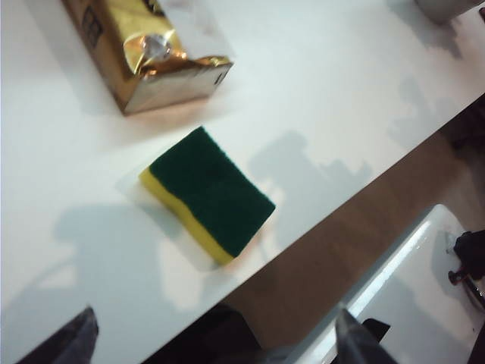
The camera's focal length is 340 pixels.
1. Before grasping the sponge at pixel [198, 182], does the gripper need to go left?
yes
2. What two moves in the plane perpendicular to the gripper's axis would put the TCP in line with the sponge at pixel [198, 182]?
left: 0.035 metres, down: 0.058 metres
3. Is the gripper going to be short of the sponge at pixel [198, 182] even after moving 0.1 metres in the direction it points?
yes
